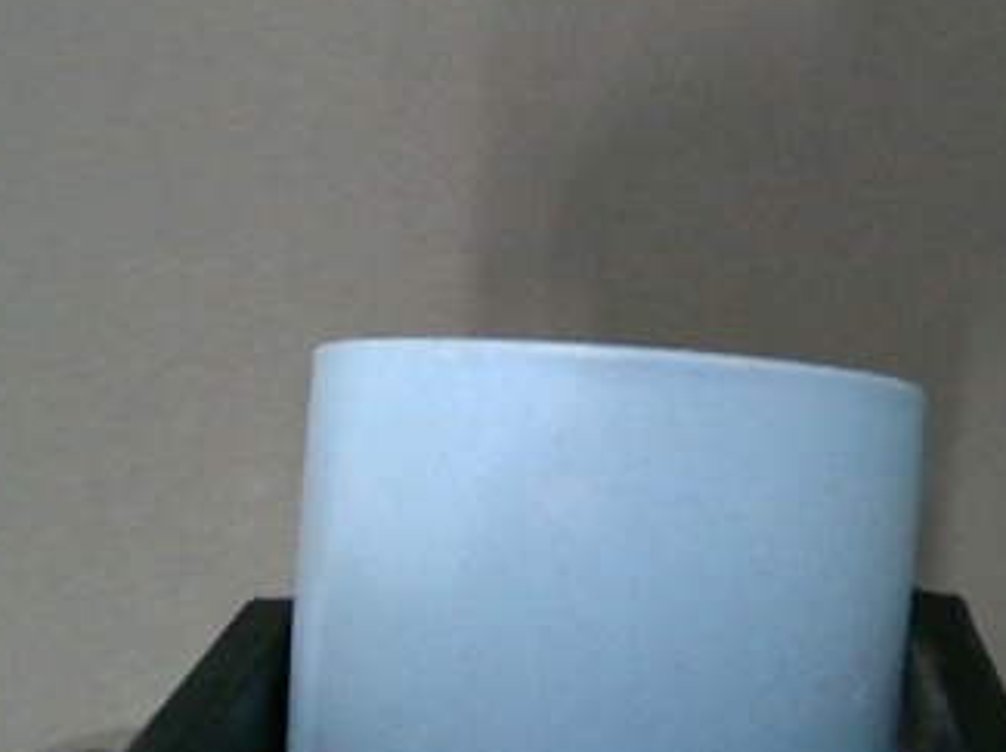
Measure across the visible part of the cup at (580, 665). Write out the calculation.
Real size ≈ 6.7 cm
Edge pixels: (296, 649), (898, 683)
Size in pixels = √((898 - 296)² + (683 - 649)²) = 603 px
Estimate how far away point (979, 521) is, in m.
0.24
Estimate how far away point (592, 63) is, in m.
0.24
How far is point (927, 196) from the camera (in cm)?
24.2
